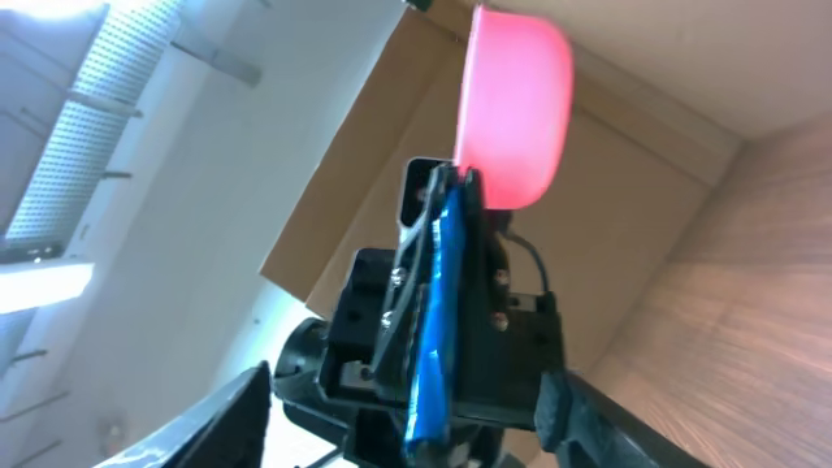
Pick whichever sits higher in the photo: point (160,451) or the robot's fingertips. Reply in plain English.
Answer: The robot's fingertips are higher in the photo.
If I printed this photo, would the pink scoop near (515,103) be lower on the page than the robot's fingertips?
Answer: No.
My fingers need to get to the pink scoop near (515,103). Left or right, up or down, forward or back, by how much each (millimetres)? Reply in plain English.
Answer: To get to the pink scoop near (515,103): 33 millimetres right, 53 millimetres up and 68 millimetres forward.
